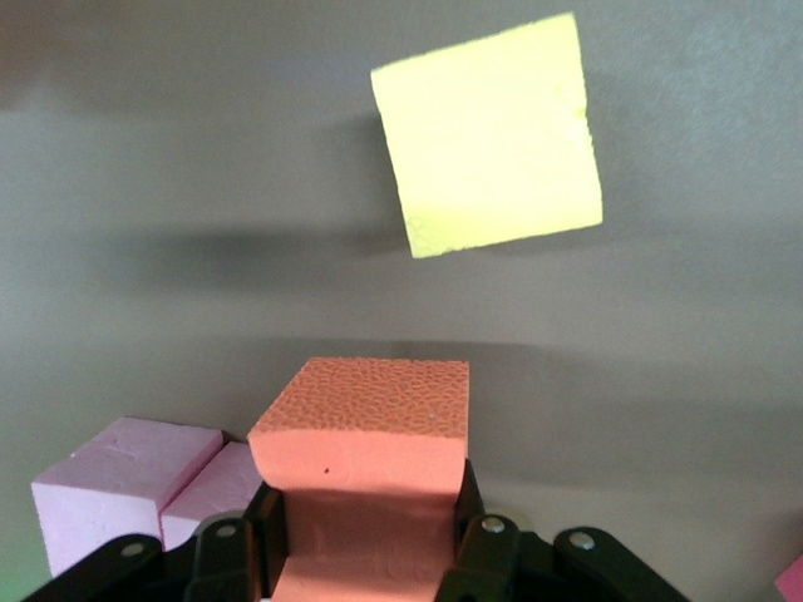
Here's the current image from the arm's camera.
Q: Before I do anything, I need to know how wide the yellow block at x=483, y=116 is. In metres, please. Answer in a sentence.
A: The breadth of the yellow block at x=483, y=116 is about 0.057 metres.
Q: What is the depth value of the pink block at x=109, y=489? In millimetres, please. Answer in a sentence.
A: The pink block at x=109, y=489 has a depth from the camera of 215 millimetres.
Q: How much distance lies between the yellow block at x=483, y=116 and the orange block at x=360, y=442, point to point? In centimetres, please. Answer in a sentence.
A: The 3D distance between the yellow block at x=483, y=116 and the orange block at x=360, y=442 comes to 9.8 centimetres.
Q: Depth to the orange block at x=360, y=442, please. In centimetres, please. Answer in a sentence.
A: The orange block at x=360, y=442 appears at a camera distance of 12.6 centimetres.
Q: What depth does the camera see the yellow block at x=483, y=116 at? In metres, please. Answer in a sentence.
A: Measured from the camera, the yellow block at x=483, y=116 is 0.140 metres away.
